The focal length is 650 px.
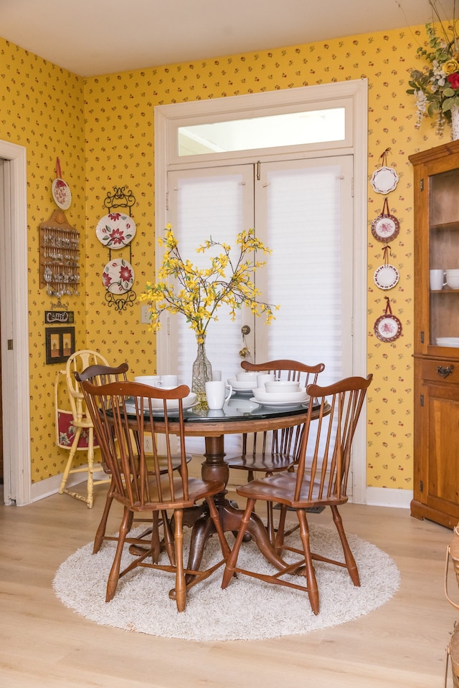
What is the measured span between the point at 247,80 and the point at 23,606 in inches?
131

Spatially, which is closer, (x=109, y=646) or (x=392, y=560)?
(x=109, y=646)

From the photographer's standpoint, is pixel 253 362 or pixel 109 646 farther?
pixel 253 362

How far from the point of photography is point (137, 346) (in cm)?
456

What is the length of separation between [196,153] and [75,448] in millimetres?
2115

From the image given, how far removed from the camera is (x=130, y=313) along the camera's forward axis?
4.57 m

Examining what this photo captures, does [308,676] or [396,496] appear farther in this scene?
[396,496]

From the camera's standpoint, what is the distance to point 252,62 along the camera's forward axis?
4.18 metres

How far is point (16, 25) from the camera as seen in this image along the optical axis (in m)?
3.73

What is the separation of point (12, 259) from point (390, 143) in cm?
241

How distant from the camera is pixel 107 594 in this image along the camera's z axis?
2.60m

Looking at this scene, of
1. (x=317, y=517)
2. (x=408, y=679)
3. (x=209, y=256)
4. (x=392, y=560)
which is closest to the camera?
(x=408, y=679)

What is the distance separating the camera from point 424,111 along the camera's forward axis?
377 centimetres

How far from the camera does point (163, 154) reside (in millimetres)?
4426

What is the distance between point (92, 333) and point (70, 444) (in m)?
0.85

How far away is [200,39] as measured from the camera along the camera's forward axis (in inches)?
156

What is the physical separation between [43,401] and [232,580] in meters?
2.01

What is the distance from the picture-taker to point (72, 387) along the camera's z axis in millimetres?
4188

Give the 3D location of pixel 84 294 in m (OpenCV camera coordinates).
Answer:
(-1.05, -0.36, 4.70)

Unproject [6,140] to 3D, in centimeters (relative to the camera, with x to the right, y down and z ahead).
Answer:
(-134, -123, 389)

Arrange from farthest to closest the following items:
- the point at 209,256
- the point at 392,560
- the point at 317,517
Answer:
the point at 209,256
the point at 317,517
the point at 392,560

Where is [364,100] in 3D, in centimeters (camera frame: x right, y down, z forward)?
(82, -147, 392)

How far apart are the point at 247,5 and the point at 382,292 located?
179 centimetres
